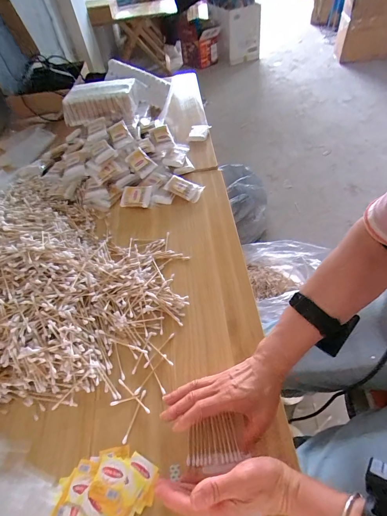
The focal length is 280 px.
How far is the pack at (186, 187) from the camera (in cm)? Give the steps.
Edge pixels: (167, 181), (200, 195)
Physical size ≈ 9.8 cm
Apparent size = sqrt((200 - 167)^2 + (195 - 181)^2) = 36 px
Depth = focal length * physical size / apparent size = 280 * 9.8 / 36 = 76.2 cm
